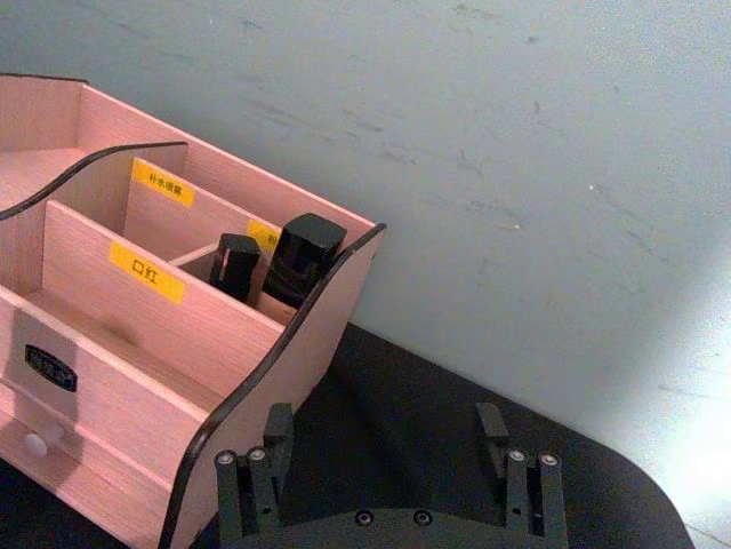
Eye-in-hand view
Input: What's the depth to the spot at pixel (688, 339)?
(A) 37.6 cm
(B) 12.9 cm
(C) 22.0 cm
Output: (A)
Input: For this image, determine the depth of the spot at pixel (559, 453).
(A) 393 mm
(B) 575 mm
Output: (A)
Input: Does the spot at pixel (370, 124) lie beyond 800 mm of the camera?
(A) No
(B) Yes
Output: (A)
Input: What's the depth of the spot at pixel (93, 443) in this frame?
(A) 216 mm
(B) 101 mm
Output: (A)
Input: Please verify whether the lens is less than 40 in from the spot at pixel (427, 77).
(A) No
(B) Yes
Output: (B)
